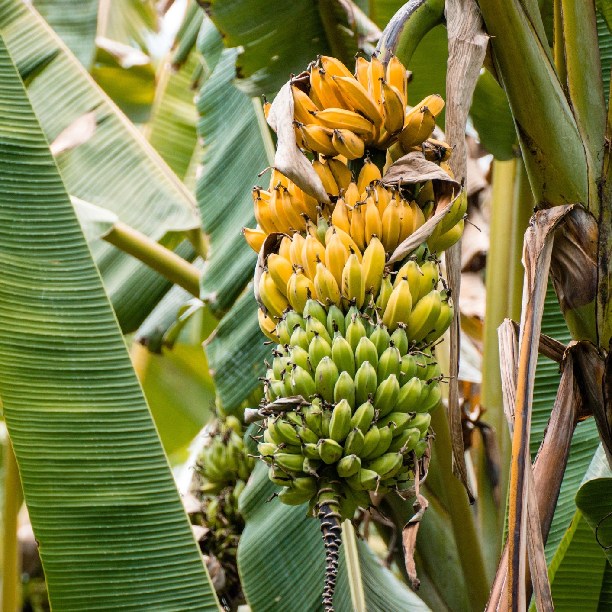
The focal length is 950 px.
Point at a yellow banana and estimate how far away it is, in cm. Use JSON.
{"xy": [343, 120], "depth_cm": 154.4}
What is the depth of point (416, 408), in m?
1.473
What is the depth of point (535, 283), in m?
1.516
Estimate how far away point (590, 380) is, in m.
1.608
